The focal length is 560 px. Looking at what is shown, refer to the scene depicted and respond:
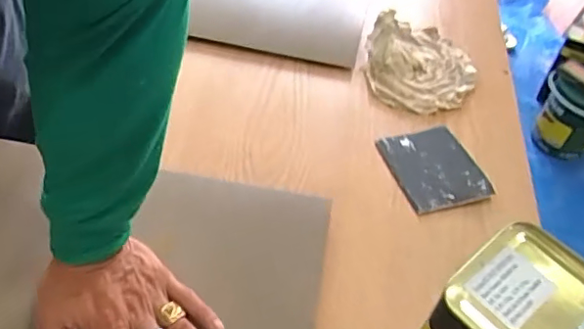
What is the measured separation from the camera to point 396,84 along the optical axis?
76.4 cm

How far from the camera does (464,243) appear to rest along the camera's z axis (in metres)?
0.608

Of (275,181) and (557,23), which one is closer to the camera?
(275,181)

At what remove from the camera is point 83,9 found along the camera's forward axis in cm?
32.4

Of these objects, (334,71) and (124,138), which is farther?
(334,71)

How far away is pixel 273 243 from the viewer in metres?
0.619

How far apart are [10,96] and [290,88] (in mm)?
364

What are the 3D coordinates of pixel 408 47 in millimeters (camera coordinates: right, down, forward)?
(176, -176, 842)

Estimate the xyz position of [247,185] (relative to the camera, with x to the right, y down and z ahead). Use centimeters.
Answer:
(-5.3, 2.5, 65.7)

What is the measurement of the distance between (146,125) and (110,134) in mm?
26

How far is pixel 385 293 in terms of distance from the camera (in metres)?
0.563

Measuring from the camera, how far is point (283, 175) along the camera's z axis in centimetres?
66.4

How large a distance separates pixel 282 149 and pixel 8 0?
0.365 meters

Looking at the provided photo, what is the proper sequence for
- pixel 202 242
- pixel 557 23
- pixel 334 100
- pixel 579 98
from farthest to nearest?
pixel 557 23 > pixel 579 98 > pixel 334 100 > pixel 202 242

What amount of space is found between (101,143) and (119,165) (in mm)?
28

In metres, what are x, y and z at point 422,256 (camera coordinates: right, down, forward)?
(0.139, 0.098, 0.597)

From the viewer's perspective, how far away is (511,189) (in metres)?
0.685

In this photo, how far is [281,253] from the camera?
610 millimetres

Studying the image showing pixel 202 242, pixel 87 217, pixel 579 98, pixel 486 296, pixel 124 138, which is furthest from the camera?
pixel 579 98

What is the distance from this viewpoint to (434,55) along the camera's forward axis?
0.819m

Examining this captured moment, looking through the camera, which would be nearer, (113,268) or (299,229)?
(113,268)

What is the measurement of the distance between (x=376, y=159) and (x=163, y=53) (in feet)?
1.238

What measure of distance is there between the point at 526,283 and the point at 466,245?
0.301 m
